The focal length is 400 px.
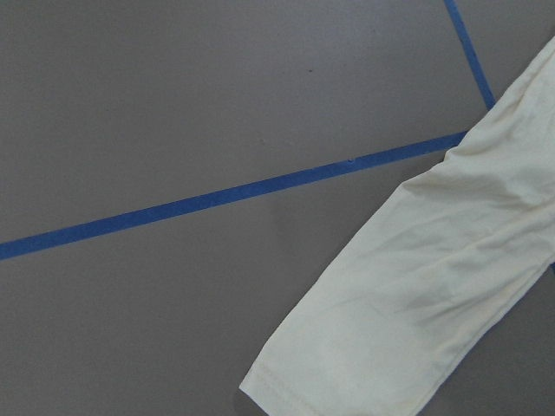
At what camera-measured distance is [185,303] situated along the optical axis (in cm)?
25.9

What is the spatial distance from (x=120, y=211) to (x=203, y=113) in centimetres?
8.9

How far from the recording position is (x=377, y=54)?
1.057 feet

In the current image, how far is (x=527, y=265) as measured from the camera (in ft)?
0.988

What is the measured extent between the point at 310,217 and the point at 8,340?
203 millimetres

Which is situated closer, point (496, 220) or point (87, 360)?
point (87, 360)

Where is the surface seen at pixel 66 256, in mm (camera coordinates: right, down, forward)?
(-133, 29, 253)

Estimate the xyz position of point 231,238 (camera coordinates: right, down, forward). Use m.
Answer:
(-0.031, 0.020, 0.272)

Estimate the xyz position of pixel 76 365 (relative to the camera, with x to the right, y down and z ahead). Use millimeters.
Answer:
(-120, 93, 241)

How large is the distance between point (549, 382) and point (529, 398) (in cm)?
2.0

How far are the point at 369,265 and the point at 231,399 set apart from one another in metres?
0.126

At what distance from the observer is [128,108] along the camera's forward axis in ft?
0.915

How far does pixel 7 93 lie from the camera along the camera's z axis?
268 mm

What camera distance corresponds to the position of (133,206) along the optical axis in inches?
10.47

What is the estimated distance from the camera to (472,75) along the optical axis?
334 millimetres

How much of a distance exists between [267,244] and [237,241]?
0.068ft

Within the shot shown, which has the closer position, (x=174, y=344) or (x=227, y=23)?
(x=174, y=344)

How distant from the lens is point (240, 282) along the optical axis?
267 mm

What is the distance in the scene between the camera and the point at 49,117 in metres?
0.269

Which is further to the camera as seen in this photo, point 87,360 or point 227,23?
point 227,23

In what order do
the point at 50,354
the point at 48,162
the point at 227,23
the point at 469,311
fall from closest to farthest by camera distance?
the point at 50,354, the point at 48,162, the point at 469,311, the point at 227,23

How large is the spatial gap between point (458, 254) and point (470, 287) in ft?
0.081

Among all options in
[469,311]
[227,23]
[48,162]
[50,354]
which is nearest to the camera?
[50,354]
